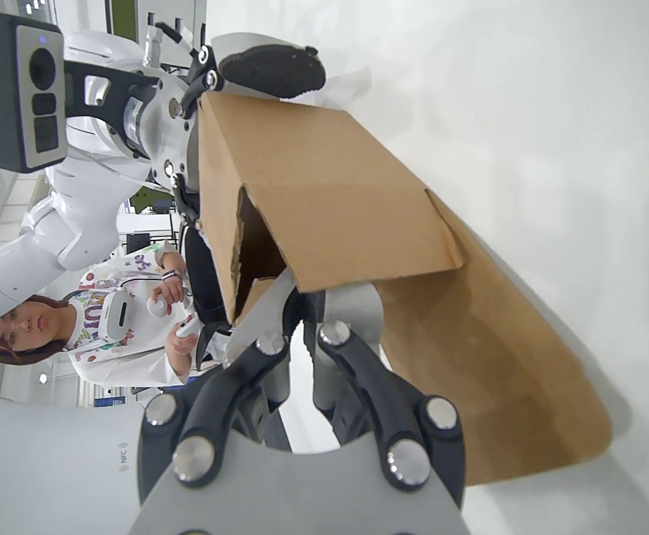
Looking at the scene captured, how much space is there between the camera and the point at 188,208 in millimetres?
182

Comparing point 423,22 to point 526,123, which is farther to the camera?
point 423,22

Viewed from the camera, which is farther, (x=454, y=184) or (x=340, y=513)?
(x=454, y=184)

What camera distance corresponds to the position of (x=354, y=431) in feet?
0.252

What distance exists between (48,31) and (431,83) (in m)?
0.169

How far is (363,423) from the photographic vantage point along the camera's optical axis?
0.072 metres

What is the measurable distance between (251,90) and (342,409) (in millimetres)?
156

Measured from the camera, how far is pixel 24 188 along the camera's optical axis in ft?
15.078

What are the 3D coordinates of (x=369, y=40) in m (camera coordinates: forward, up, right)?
(0.142, 0.119, 0.023)

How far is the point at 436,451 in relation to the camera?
2.49 inches

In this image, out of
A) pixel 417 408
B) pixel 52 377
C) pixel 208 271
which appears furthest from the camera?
pixel 52 377

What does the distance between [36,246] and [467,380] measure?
56.6cm

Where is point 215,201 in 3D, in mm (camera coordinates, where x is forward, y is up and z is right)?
(133, 32, -53)

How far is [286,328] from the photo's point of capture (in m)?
0.102

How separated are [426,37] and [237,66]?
8.7 centimetres

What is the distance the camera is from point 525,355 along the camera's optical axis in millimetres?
95

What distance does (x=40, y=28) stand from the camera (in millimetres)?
101

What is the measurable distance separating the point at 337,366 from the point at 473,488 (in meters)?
0.107

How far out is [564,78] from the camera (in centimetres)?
7.8

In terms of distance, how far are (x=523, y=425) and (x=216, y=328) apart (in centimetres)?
82.5

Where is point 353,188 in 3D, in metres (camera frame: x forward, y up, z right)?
(0.114, 0.032, 0.011)

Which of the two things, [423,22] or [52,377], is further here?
[52,377]

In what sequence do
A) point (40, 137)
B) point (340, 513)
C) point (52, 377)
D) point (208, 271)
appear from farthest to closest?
point (52, 377) > point (208, 271) > point (40, 137) > point (340, 513)
